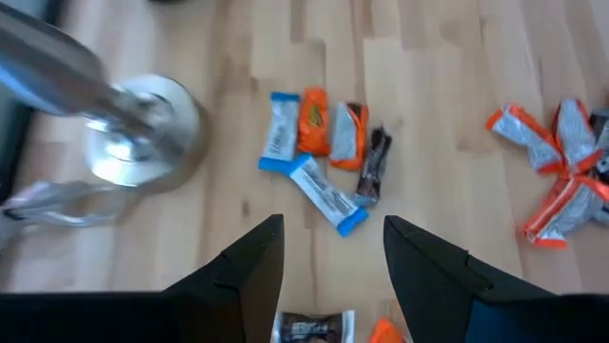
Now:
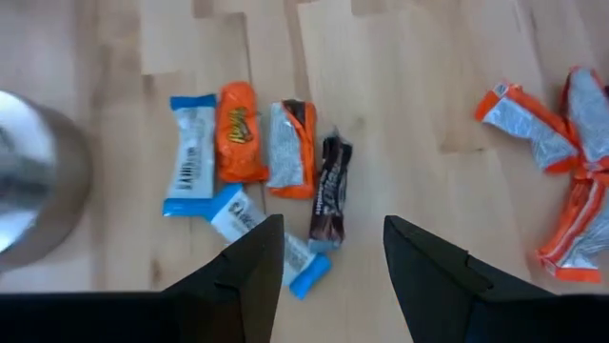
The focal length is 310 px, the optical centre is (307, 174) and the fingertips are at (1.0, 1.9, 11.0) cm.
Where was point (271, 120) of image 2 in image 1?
[337, 114]
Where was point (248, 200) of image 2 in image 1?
[316, 165]
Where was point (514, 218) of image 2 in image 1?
[508, 202]
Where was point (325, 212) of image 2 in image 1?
[369, 176]
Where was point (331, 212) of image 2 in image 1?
[373, 178]
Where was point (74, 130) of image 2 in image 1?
[203, 110]
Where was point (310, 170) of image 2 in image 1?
[361, 149]
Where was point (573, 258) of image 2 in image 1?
[549, 231]
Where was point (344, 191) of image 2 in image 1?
[383, 167]
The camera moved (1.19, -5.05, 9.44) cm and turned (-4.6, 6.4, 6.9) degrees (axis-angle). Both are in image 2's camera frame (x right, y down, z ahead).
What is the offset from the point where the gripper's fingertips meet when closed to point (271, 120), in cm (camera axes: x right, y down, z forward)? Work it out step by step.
Match in image 1: (337, 114)
Lens distortion: small
Without the rotation = (337, 114) rotated by (4.6, -6.4, -6.9) degrees = (294, 87)
Parallax in y = 87 - 120 = -33 px
Pixels from centre = 87 - 174 = -87 px
Depth = (focal length × move down - pixels from centre × move ahead) / parallax = (310 × (-5.05) - (-87) × 9.44) / (-33) = (-1565.5 - (-821.28)) / (-33) = -744.22 / (-33) = 22.6 cm
Right of the camera = (x - centre x) × depth / focal length = (271 - 307) × 22.6 / 310 = -2.6 cm
Down from the camera = (y - centre y) × depth / focal length = (120 - 174) × 22.6 / 310 = -3.9 cm
Offset = (right, down, depth) - fingertips = (-2.6, -3.9, 22.6) - (1.0, 1.9, 11.0) = (-3.6, -5.8, 11.6) cm
If I closed now, would that point be between the fingertips? no
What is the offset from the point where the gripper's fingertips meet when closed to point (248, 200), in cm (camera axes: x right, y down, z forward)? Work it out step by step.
Match in image 1: (316, 165)
Lens distortion: small
Without the rotation = (316, 165) rotated by (4.6, -6.4, -6.9) degrees = (279, 141)
Parallax in y = 141 - 200 = -59 px
Pixels from centre = 141 - 174 = -33 px
Depth = (focal length × move down - pixels from centre × move ahead) / parallax = (310 × (-5.05) - (-33) × 9.44) / (-59) = (-1565.5 - (-311.52)) / (-59) = -1253.98 / (-59) = 21.3 cm
Right of the camera = (x - centre x) × depth / focal length = (248 - 307) × 21.3 / 310 = -4.1 cm
Down from the camera = (y - centre y) × depth / focal length = (200 - 174) × 21.3 / 310 = 1.8 cm
Offset = (right, down, depth) - fingertips = (-4.1, 1.8, 21.3) - (1.0, 1.9, 11.0) = (-5.1, -0.1, 10.3) cm
If I closed now, would that point be between the fingertips? no
